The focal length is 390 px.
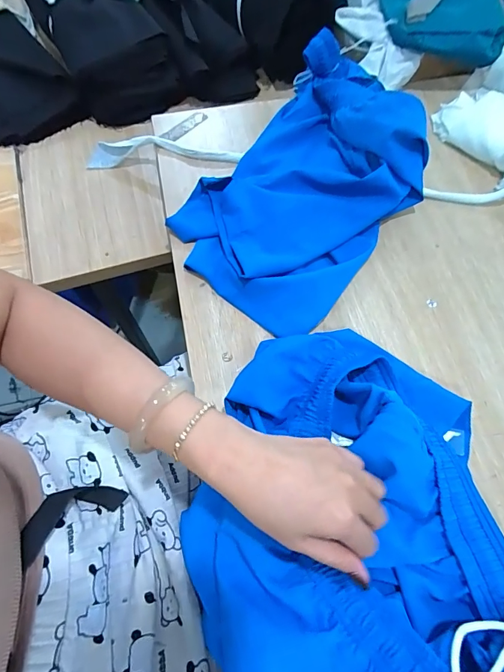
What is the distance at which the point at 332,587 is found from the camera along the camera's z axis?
0.322 m

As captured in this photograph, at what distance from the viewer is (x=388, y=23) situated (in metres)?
0.568

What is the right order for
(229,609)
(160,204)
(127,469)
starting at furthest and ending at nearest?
(160,204), (127,469), (229,609)

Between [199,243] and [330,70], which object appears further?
[330,70]

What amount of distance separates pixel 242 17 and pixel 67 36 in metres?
0.315

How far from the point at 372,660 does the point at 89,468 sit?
28.8 cm

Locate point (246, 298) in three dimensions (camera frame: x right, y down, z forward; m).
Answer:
(-0.006, -0.045, 0.460)

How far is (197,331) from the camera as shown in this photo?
460 mm

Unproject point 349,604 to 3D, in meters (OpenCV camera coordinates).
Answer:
(0.079, 0.215, 0.315)

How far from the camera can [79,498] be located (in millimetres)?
350

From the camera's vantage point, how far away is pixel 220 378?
435 millimetres

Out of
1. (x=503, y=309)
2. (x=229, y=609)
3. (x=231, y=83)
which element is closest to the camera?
(x=229, y=609)

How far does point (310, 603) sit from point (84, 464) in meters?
0.238

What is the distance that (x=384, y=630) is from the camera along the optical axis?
301mm

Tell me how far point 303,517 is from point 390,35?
68.0cm

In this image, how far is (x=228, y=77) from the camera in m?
0.694

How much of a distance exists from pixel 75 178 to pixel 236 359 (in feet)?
1.311

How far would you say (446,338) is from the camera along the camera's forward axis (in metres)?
0.454

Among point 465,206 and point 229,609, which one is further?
point 465,206

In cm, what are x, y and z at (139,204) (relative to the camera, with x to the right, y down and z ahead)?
(-17.2, -20.2, 59.0)

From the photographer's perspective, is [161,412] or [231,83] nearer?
[161,412]

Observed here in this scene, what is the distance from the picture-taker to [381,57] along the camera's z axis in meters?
0.592

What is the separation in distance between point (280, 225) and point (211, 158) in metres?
0.173
